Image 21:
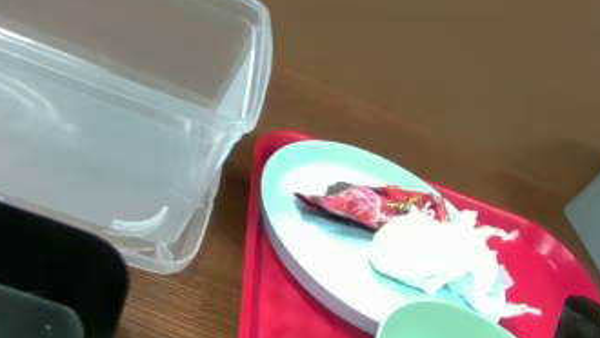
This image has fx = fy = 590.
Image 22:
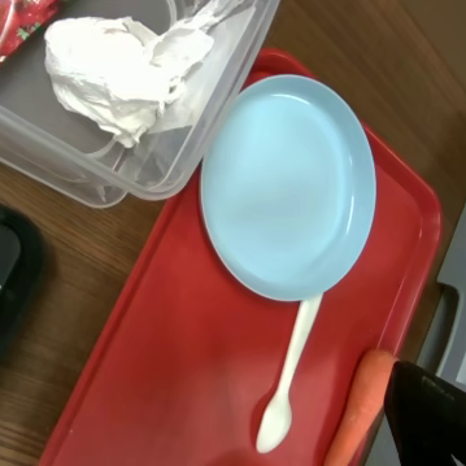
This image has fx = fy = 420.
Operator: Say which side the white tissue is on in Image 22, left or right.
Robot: left
